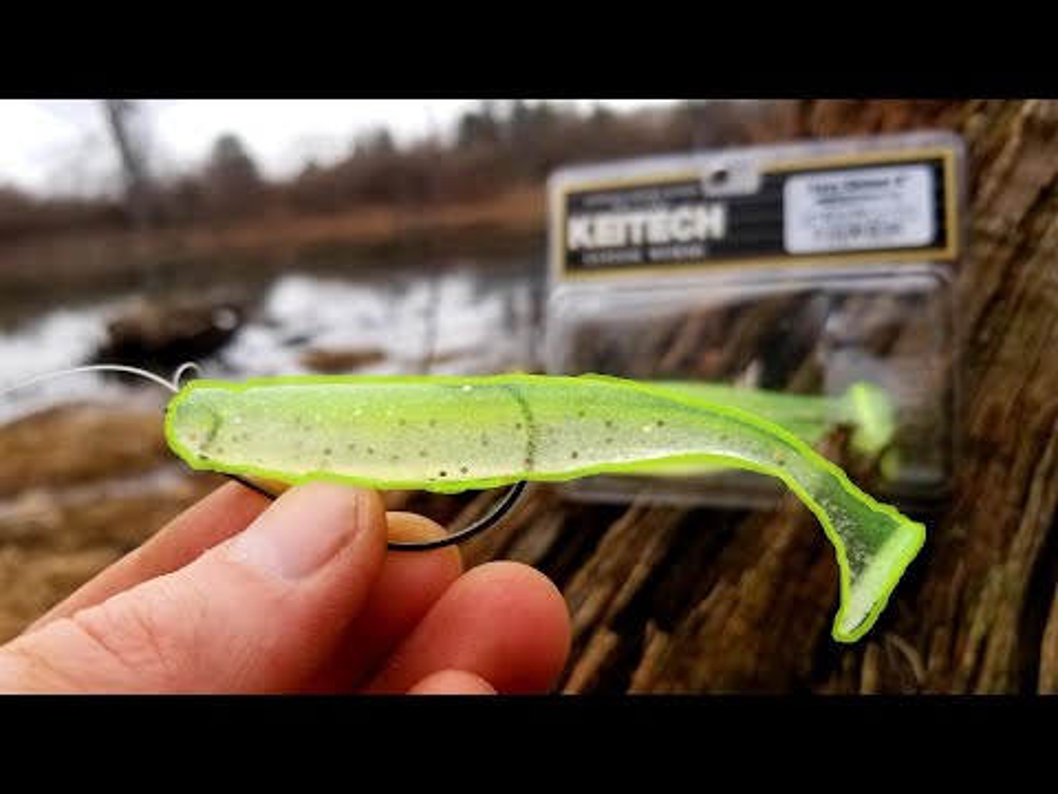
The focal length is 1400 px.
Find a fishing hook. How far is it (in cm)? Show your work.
Pixel: (426, 543)
Edges: (228, 475), (505, 514)
Apparent span = √((505 − 228)² + (514 − 475)²) = 280 px
True span ≈ 5.5 cm
Depth = focal length × true span / apparent span = 1400 × 5.5 / 280 = 27.5 cm
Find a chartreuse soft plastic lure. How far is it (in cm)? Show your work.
Pixel: (530, 448)
Edges: (179, 395), (920, 528)
Apparent span = √((920 − 179)² + (528 − 395)²) = 753 px
True span ≈ 13.6 cm
Depth = focal length × true span / apparent span = 1400 × 13.6 / 753 = 25.3 cm
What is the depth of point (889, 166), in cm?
31.0
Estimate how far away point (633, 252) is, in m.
0.325
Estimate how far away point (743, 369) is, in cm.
32.7
